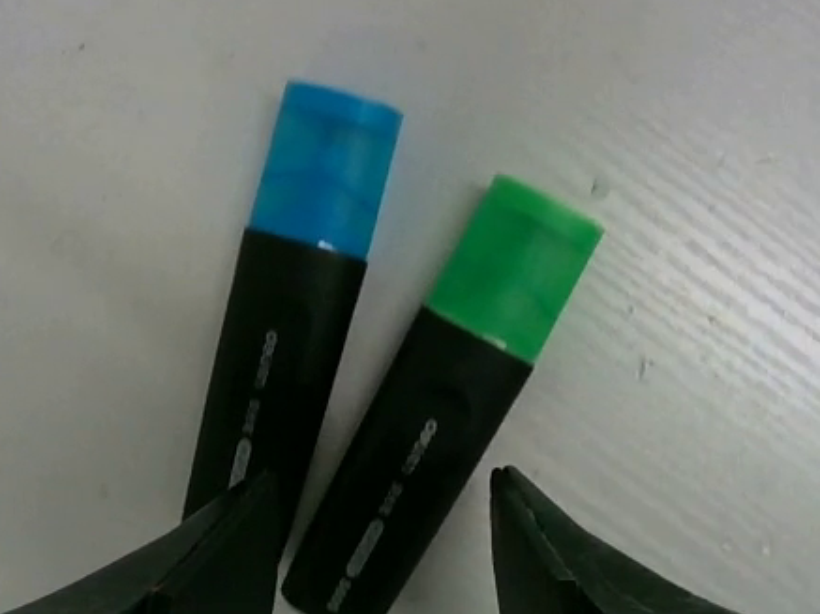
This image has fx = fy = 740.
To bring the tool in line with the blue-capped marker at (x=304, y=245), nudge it left.
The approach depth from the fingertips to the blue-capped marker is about 0.04 meters.
